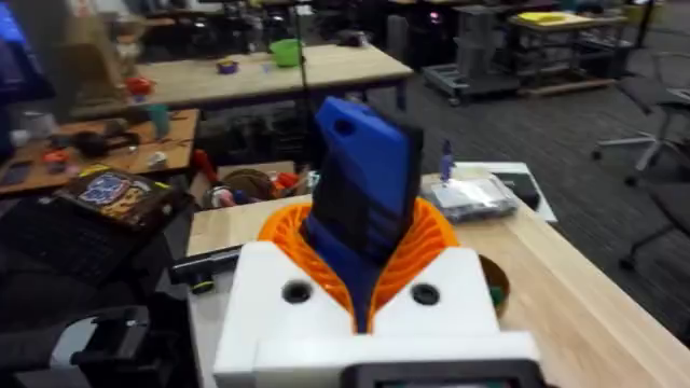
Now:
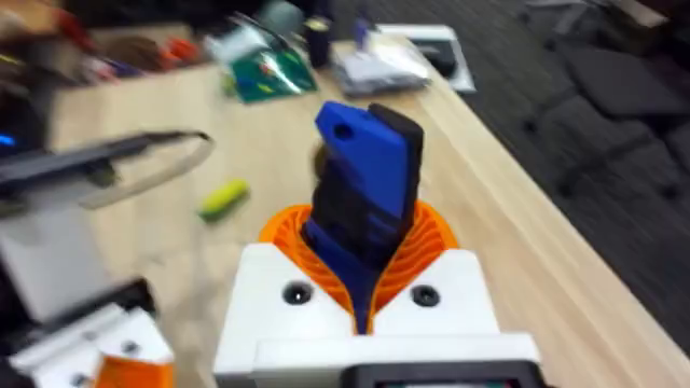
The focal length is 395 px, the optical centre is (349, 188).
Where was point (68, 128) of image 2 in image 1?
[197, 241]
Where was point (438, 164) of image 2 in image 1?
[533, 285]
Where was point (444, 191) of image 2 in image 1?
[544, 313]
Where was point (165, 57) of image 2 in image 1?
[274, 186]
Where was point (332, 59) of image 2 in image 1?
[421, 188]
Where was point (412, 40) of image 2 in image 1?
[493, 173]
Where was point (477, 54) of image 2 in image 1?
[552, 189]
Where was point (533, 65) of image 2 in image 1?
[615, 200]
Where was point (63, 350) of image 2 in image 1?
out of view
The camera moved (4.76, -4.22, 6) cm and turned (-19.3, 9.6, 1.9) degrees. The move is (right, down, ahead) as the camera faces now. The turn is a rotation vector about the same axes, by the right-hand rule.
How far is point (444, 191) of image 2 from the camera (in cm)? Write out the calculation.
Same point in image 1: (544, 313)
Lens distortion: small
Corrected for the turn = (544, 313) rotated by (19.3, -9.6, -1.9) degrees = (462, 168)
Parallax in y = 168 − 191 = -23 px
Pixels from centre = 168 − 188 = -20 px
Depth = (focal length × move down − pixels from centre × move ahead) ÷ parallax = (395 × (-4.22) − (-20) × 6) ÷ (-23) = (-1666.9 − (-120)) ÷ (-23) = -1546.9 ÷ (-23) = 67.3 cm
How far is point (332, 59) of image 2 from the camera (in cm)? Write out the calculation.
Same point in image 1: (421, 188)
Lens distortion: small
Corrected for the turn = (421, 188) rotated by (19.3, -9.6, -1.9) degrees = (353, 49)
Parallax in x = 353 − 332 = 21 px
Pixels from centre = 353 − 349 = 4 px
Depth = (focal length × move right − pixels from centre × move ahead) ÷ parallax = (395 × 4.76 − 4 × 6) ÷ 21 = (1880.2 − 24) ÷ 21 = 1856.2 ÷ 21 = 88.4 cm
